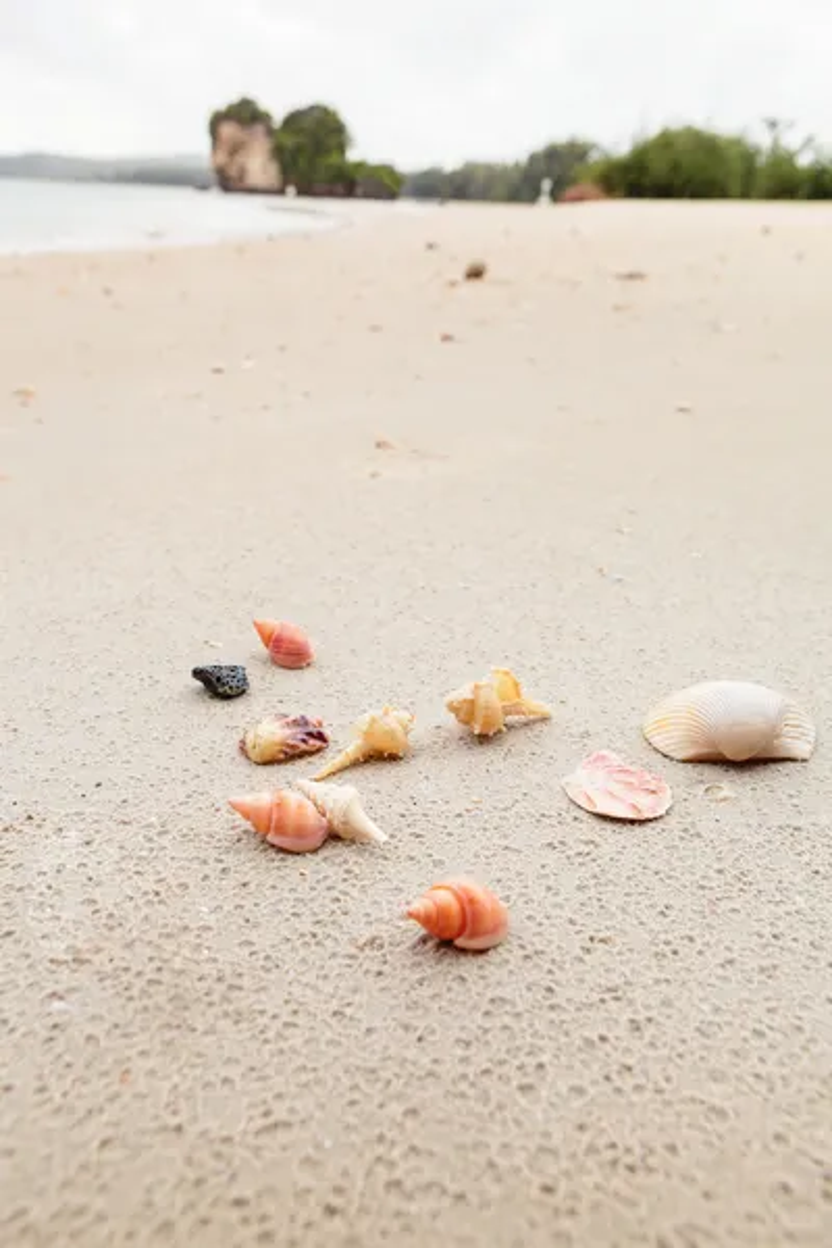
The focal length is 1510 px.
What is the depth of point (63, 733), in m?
0.607
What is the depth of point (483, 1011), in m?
0.468
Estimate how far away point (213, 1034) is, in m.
0.457
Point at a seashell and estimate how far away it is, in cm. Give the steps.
Position in the image: (729, 724)
Endpoints: (645, 722), (814, 726)
Span in pixels = √((814 - 645)² + (726 - 722)²) = 169 px
Real span ≈ 6.6 cm
Depth = focal length × real span / span in pixels = 1510 × 6.6 / 169 = 59.0 cm
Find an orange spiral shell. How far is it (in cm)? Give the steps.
Position in the image: (462, 914)
Endpoints: (414, 903), (506, 926)
Span in pixels = √((506 - 414)² + (926 - 903)²) = 95 px
Real span ≈ 3.0 cm
Depth = focal length × real span / span in pixels = 1510 × 3.0 / 95 = 47.7 cm
